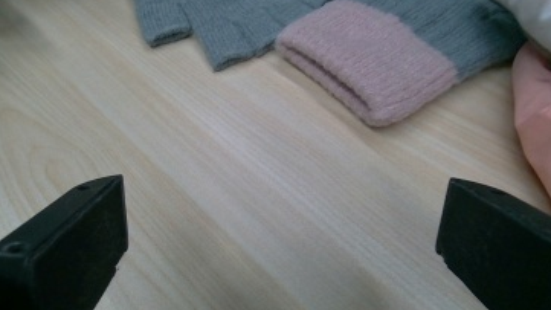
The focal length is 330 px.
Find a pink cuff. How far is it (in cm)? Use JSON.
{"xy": [350, 45], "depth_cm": 16.4}
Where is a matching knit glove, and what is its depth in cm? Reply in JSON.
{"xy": [409, 34], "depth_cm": 17.0}
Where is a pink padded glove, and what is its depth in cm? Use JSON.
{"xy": [542, 103], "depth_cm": 13.1}
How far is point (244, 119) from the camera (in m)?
0.165
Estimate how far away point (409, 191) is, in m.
0.140
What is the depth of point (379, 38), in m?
0.168
